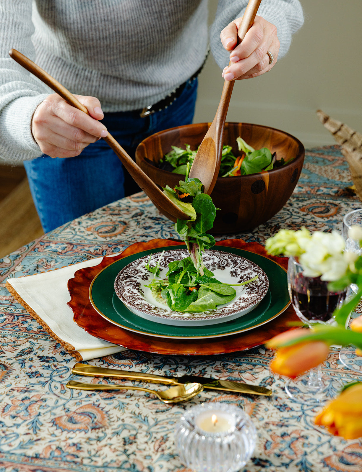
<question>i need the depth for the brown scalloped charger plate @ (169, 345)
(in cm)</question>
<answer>90.0</answer>
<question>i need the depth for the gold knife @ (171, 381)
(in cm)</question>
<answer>85.1</answer>
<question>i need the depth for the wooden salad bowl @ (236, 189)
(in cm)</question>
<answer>115.6</answer>
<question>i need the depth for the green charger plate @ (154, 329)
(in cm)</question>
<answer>91.1</answer>
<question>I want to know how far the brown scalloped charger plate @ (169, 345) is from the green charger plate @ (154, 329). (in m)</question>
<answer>0.029</answer>
